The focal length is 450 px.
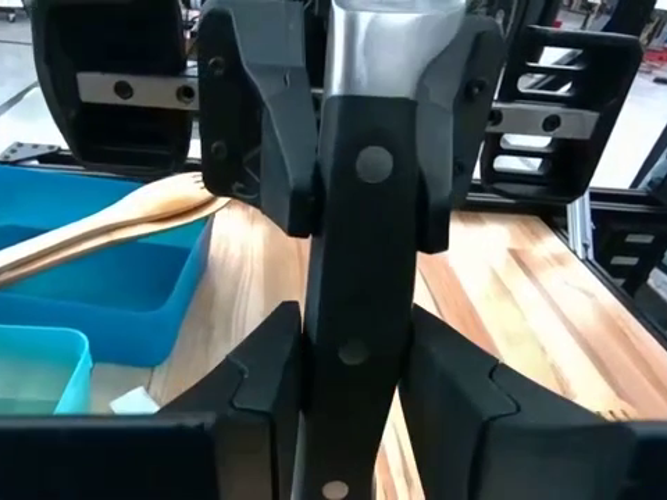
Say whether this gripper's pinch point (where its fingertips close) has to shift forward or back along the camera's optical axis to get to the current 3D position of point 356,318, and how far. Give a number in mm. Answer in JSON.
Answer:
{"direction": "back", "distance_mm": 23}

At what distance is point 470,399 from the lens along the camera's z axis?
6.5 centimetres

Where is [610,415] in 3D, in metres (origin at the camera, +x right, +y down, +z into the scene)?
(0.236, 0.142, 0.394)

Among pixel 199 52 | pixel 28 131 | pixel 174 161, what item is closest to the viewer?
pixel 199 52

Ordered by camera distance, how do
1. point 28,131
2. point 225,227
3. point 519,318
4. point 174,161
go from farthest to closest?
point 28,131, point 225,227, point 519,318, point 174,161

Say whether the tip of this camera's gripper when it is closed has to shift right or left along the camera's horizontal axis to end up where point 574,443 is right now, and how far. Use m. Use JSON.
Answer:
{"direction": "right", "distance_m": 0.019}

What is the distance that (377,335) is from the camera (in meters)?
0.087

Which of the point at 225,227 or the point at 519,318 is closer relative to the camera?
the point at 519,318

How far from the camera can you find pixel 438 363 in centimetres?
7.6

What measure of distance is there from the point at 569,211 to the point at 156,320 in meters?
0.564

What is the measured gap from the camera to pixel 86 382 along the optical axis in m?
0.285

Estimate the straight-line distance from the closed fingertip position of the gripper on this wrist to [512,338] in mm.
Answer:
403

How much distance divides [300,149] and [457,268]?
0.494 m

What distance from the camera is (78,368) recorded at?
0.269 m

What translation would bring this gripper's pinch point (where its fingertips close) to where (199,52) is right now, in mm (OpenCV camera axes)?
(-42, -76, 16)

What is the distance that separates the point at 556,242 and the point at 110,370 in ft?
1.925

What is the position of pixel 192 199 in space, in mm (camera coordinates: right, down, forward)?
(-143, -51, 447)

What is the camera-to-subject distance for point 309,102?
0.100 metres

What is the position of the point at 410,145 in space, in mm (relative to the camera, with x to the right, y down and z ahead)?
(14, -19, 83)

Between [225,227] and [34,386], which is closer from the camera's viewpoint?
[34,386]

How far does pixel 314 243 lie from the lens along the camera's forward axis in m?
0.088

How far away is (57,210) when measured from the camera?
0.502 meters

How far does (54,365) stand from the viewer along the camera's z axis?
0.303 meters

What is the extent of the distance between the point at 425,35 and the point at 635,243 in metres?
0.815

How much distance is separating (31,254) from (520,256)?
0.555 metres

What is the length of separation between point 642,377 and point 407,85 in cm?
48.1

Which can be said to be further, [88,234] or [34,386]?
[88,234]
